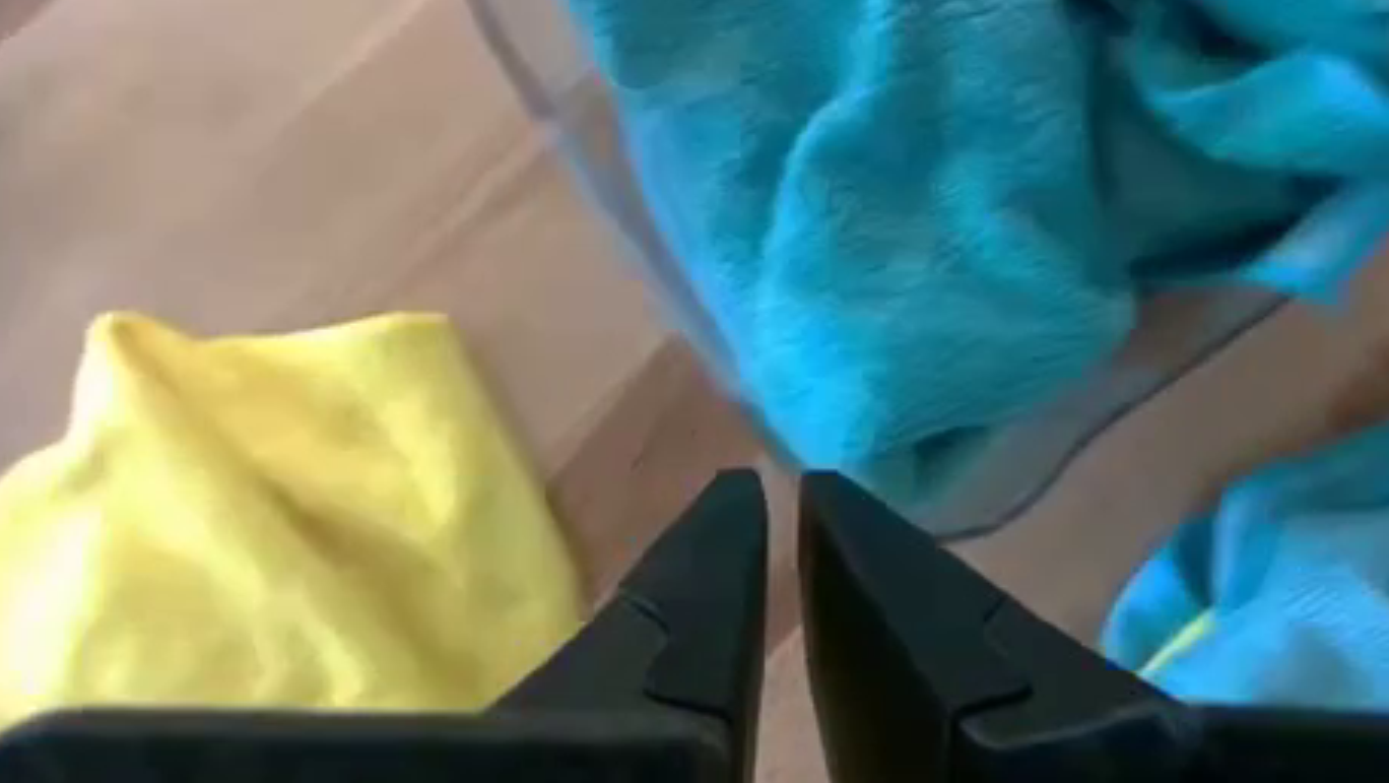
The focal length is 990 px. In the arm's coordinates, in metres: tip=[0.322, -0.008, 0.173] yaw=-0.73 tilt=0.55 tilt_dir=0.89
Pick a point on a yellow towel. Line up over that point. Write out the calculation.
Yellow towel: pixel (254, 510)
Where the gripper would land: (756, 539)
Error right in the image ~ -0.138 m
Error up in the image ~ 0.008 m
Image right, in the arm's axes = (cos(yaw), sin(yaw)) = (cos(-0.73), sin(-0.73)) = (0.745, -0.667)
Image up, in the arm's axes = (-sin(yaw), cos(yaw)) = (0.667, 0.745)
Move = error right * image right + error up * image up = -0.138 * (0.745, -0.667) + 0.008 * (0.667, 0.745) = (-0.097, 0.098) m
Target = tip + move = (0.322, -0.008) + (-0.097, 0.098) = (0.225, 0.090) m
Distance to move = sqrt((-0.097)**2 + 0.098**2) = 0.138 m
Already lined up (within 0.02 m)? 0.138 >= 0.02, so no
